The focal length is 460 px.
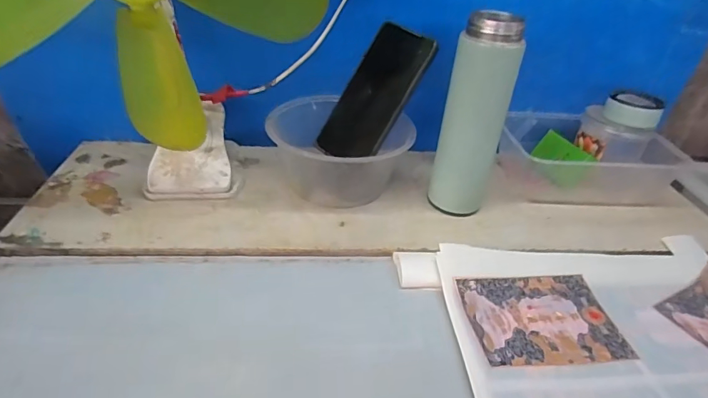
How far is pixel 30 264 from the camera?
42.7 cm

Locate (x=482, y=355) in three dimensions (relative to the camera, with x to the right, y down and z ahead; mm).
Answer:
(105, 127, 374)

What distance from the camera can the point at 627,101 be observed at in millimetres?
578

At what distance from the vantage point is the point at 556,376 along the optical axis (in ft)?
1.188

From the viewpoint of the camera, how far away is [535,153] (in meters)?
0.632

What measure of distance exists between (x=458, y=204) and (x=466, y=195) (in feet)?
0.043

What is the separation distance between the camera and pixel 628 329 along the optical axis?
1.363 feet

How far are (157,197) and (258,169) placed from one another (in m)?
0.120

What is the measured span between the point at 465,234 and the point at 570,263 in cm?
11.0

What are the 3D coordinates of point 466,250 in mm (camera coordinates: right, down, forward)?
(113, 51, 461)

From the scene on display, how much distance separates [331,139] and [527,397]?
0.326m

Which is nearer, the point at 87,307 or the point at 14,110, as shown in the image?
the point at 87,307

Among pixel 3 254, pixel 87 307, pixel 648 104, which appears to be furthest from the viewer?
pixel 648 104

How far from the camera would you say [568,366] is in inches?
14.66

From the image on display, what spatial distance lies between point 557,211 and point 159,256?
44.9 centimetres

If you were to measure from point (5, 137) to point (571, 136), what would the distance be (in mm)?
779

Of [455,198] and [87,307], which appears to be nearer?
[87,307]

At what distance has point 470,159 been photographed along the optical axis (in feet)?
1.637

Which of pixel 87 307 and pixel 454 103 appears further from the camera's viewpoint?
pixel 454 103

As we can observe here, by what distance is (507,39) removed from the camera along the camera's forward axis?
0.440 m

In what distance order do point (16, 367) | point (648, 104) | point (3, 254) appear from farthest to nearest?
point (648, 104)
point (3, 254)
point (16, 367)

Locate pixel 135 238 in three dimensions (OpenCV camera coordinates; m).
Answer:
(-0.219, 0.040, 0.459)

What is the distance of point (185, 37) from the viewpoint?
1.799 ft
